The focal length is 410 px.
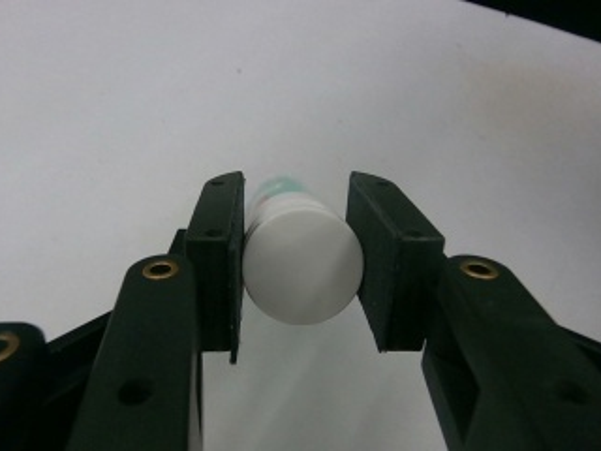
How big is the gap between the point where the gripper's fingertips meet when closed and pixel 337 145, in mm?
119

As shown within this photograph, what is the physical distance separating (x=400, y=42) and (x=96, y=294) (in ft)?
0.818

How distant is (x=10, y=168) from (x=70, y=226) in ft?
0.183

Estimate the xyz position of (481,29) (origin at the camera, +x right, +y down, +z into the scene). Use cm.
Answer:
(12.9, -14.1, 30.2)

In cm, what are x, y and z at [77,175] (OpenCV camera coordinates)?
(-11.1, -2.5, 19.4)

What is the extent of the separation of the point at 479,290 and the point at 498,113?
0.675 ft

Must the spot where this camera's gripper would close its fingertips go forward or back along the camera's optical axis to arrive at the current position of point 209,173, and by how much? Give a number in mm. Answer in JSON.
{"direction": "forward", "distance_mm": 93}

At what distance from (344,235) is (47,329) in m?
0.125

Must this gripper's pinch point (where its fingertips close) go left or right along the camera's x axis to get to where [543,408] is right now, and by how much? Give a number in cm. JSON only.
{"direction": "right", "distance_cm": 3.2}

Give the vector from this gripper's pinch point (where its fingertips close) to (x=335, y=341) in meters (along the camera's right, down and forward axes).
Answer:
(0.017, 0.048, 0.046)

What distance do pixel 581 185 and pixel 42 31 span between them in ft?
1.133

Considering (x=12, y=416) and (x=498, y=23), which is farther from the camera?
(x=498, y=23)

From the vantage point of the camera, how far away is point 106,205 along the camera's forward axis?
185 millimetres

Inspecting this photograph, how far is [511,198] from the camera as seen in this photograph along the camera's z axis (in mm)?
205

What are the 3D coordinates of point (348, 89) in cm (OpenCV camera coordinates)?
(2.8, -8.2, 24.9)

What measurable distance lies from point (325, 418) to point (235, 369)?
1.38 inches

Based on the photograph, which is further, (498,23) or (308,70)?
(498,23)

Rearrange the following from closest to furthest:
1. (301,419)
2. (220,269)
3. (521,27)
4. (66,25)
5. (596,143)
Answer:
(220,269), (301,419), (596,143), (66,25), (521,27)

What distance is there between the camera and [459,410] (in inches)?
2.73

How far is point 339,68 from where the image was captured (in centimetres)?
26.1

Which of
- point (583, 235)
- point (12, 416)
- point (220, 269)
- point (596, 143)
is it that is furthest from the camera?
point (596, 143)

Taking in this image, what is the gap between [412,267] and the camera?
0.262ft

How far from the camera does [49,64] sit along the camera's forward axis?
0.812 feet

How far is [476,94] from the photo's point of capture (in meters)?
0.253

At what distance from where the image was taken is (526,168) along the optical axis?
219 millimetres

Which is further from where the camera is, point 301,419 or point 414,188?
point 414,188

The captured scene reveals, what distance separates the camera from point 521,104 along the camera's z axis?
251 mm
